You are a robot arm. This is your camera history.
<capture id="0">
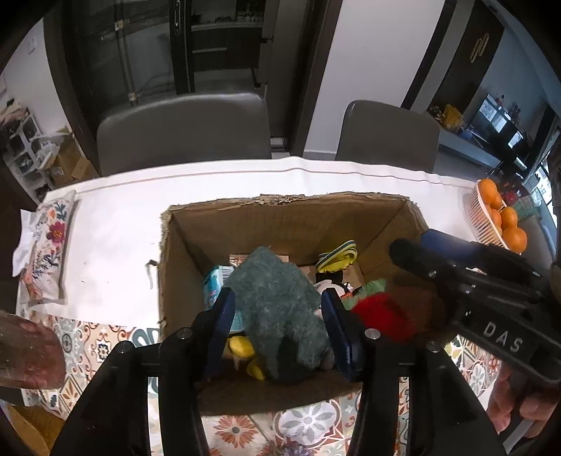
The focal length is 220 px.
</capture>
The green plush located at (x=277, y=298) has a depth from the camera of 18.3 cm.
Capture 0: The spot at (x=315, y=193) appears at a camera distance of 37.1 cm.
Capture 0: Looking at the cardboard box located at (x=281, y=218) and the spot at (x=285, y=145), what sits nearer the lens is the cardboard box located at (x=281, y=218).
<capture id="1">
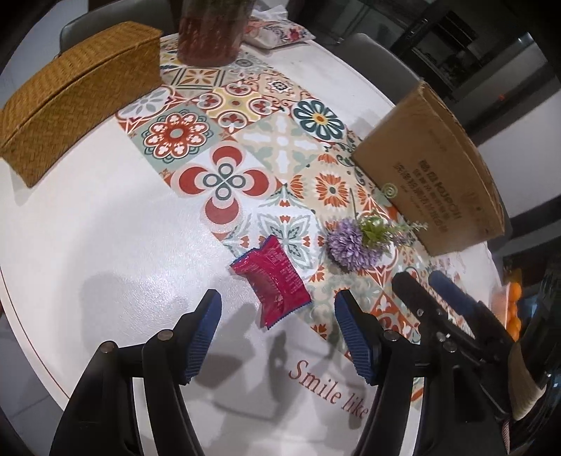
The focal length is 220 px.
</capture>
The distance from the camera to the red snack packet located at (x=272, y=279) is 18.5 cm.
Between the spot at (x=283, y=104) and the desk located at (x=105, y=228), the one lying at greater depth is the spot at (x=283, y=104).
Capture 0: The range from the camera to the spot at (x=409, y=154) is 48.2 cm.
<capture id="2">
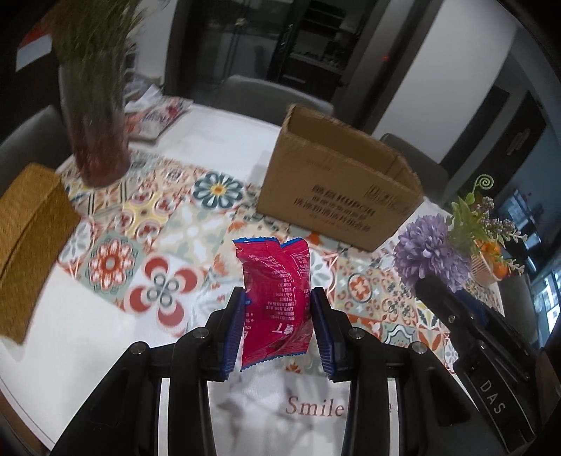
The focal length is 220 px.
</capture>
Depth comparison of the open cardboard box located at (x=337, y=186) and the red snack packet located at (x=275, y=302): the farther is the open cardboard box.
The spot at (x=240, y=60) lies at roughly 109.3 cm from the camera.
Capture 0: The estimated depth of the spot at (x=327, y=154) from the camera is 145.3 cm.
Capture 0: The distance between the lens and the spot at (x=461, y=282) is 7.3 cm.
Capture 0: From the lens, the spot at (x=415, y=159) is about 49.6 cm away.
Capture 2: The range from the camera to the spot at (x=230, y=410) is 18.2 cm.
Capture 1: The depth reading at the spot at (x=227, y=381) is 16.9 cm.
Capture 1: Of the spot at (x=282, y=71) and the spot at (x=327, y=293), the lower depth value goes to the spot at (x=327, y=293).
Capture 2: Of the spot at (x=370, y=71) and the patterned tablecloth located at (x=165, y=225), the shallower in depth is the patterned tablecloth located at (x=165, y=225).
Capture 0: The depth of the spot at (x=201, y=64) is 162.5 cm.
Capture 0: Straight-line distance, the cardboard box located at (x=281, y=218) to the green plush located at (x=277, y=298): 7.0 cm.
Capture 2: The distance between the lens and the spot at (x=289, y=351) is 11.6 cm.
